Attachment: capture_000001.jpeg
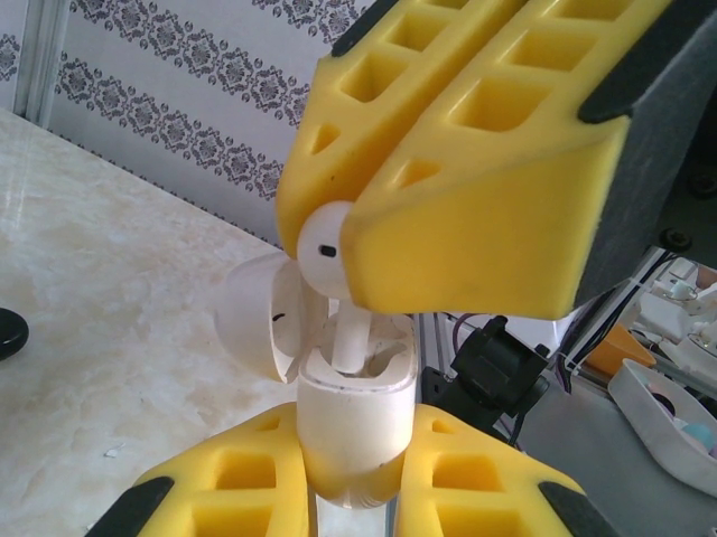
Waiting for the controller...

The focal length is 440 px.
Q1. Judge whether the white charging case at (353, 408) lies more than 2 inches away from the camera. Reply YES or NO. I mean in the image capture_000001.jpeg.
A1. YES.

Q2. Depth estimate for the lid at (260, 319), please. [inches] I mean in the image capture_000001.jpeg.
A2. 3

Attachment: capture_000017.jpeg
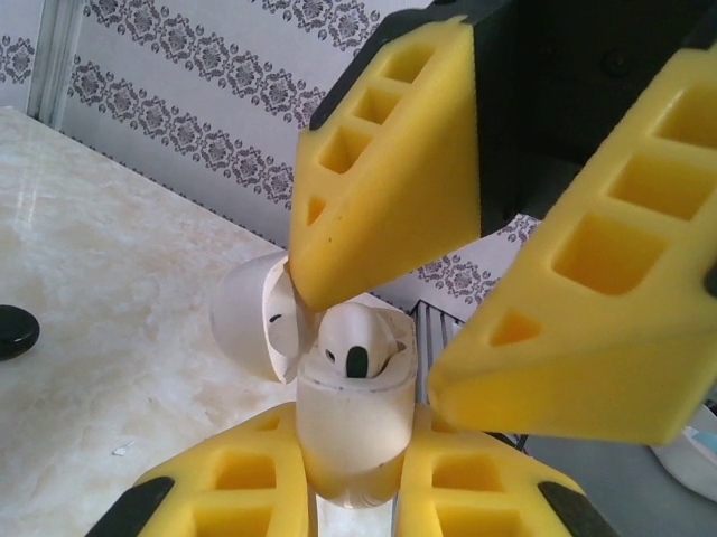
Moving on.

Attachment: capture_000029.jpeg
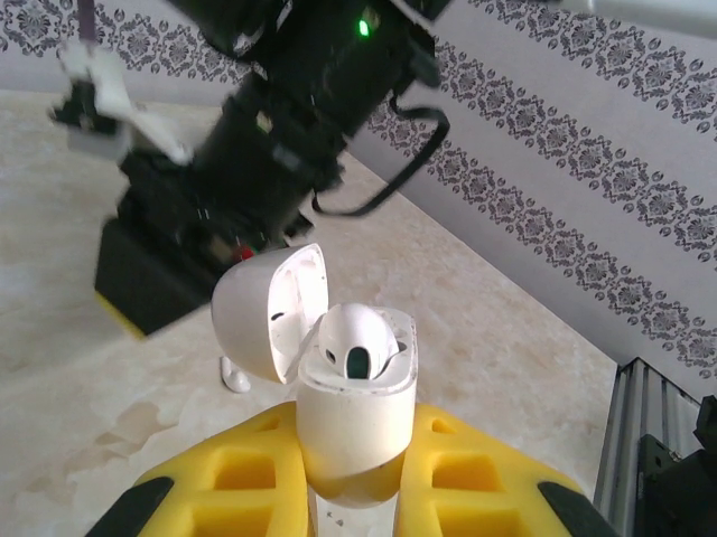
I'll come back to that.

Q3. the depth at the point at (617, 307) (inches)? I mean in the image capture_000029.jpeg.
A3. 27

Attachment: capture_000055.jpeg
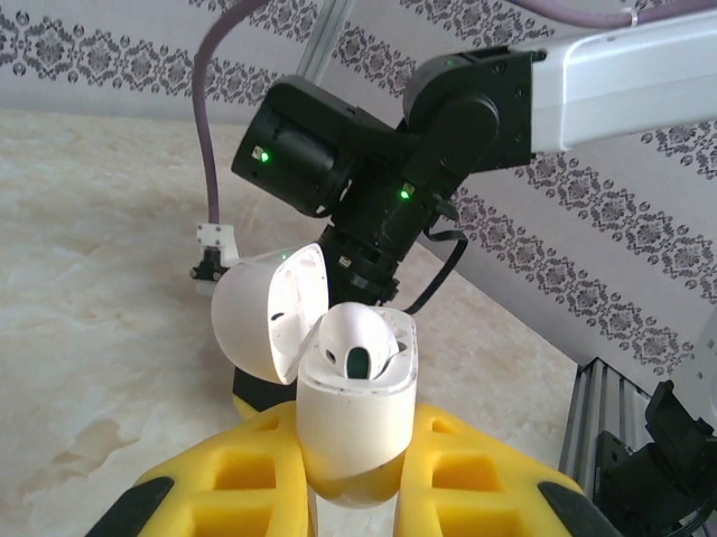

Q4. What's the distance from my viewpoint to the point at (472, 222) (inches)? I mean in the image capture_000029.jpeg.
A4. 31

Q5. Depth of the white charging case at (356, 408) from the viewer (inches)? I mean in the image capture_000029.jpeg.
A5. 3

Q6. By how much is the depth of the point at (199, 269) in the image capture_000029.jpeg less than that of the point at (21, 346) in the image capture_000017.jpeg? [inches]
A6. 5

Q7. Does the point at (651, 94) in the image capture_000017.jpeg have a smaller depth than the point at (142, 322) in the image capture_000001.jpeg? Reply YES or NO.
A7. YES.

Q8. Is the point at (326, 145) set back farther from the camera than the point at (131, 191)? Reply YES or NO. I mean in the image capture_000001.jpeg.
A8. NO.

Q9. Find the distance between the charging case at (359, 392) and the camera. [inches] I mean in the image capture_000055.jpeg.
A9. 3

